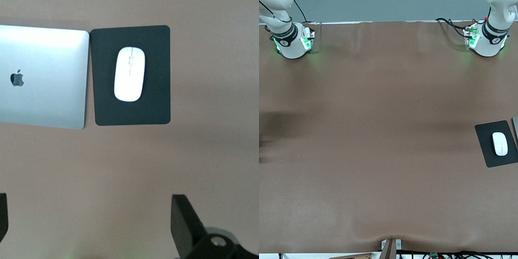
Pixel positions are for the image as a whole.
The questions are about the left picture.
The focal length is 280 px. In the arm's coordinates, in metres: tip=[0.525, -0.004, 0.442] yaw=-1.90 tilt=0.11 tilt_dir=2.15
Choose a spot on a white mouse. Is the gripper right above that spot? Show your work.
White mouse: at (129, 73)
Spot straight below the gripper: (115, 96)
Error right in the picture ≈ 0.029 m
Error up in the picture ≈ 0.048 m
Picture right, in the arm's axes = (cos(yaw), sin(yaw)) = (cos(-1.90), sin(-1.90)) = (-0.323, -0.946)
Picture up, in the arm's axes = (-sin(yaw), cos(yaw)) = (0.946, -0.323)
Move = error right × picture right + error up × picture up = 0.029 × (-0.323, -0.946) + 0.048 × (0.946, -0.323) = (0.036, -0.043) m
New position = tip + move = (0.525, -0.004) + (0.036, -0.043) = (0.561, -0.047) m
Length of the move = √(0.036² + (-0.043)²) = 0.056 m
Lined up (within 0.02 m)? 0.056 ≥ 0.02, so no
